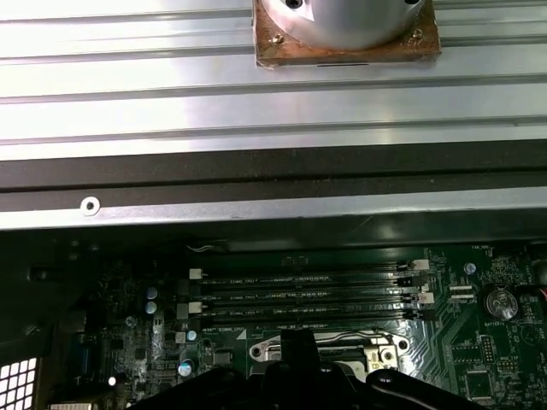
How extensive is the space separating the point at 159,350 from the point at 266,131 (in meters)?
0.18

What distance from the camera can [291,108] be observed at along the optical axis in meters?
0.28

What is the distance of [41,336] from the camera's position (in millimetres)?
184

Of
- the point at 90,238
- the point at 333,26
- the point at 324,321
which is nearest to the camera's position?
the point at 90,238

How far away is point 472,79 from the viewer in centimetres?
29.0

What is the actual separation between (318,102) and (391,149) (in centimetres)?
21.2

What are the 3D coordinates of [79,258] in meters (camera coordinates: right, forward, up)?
(-0.101, 0.174, -0.026)

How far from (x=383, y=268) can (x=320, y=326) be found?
0.06 metres

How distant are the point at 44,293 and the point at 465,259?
249 mm

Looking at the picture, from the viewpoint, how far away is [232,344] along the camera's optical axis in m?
0.22

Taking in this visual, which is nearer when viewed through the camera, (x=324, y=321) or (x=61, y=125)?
(x=324, y=321)

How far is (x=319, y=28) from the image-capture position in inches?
10.62

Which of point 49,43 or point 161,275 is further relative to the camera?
point 49,43

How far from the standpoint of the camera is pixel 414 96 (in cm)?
28.7

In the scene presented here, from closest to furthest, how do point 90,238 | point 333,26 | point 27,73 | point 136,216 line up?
point 136,216, point 90,238, point 333,26, point 27,73

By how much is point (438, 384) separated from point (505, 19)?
316mm

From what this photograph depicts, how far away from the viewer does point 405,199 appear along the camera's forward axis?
0.09 meters

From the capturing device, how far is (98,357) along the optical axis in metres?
0.21

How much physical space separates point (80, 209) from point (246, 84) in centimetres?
23.2

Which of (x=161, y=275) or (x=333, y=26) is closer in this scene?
(x=161, y=275)

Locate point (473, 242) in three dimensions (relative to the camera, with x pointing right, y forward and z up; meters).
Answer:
(0.139, 0.233, -0.023)

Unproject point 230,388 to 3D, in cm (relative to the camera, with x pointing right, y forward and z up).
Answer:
(-1.3, 9.9, -5.3)

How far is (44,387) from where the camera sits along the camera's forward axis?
0.18 metres
